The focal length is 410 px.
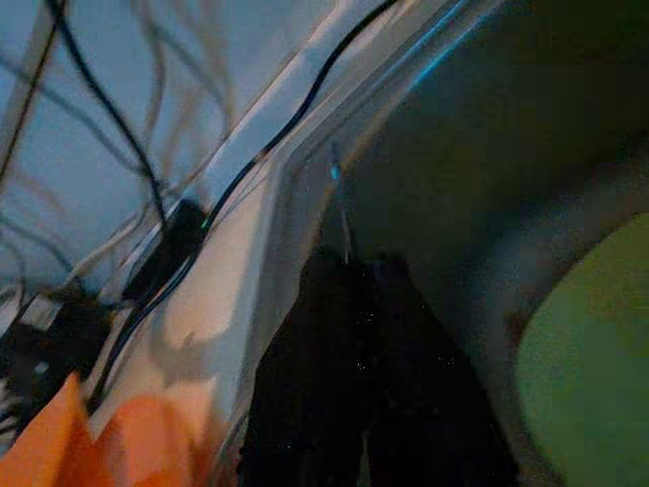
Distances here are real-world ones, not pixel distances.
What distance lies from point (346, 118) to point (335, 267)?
203 millimetres

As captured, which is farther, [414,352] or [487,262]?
[487,262]

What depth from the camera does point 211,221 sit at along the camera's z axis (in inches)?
16.51

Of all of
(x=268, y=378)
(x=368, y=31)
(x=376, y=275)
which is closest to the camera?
(x=268, y=378)

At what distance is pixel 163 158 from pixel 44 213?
0.173 m

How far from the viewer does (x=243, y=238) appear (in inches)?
13.07

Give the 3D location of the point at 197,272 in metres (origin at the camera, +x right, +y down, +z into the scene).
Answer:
(-0.118, 0.034, 0.387)

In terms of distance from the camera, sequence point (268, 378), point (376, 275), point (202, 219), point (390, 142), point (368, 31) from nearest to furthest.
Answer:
point (268, 378) < point (376, 275) < point (390, 142) < point (368, 31) < point (202, 219)

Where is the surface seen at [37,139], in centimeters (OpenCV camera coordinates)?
(-25.3, -8.6, 36.4)

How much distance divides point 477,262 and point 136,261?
0.371m

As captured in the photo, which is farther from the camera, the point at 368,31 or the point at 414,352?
the point at 368,31

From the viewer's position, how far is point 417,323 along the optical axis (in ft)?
0.230

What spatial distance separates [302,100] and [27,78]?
8.84 inches

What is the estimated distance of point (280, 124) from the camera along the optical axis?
1.163ft

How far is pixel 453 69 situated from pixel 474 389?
19.8 centimetres

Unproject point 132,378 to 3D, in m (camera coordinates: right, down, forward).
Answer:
(-0.172, 0.129, 0.371)

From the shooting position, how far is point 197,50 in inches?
12.38

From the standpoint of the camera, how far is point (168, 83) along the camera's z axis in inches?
13.02

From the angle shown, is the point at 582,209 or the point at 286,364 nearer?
the point at 286,364

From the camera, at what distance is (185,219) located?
41.5cm

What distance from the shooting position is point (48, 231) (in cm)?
46.3

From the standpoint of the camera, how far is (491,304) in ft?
0.950

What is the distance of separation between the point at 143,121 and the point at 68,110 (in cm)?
5.9
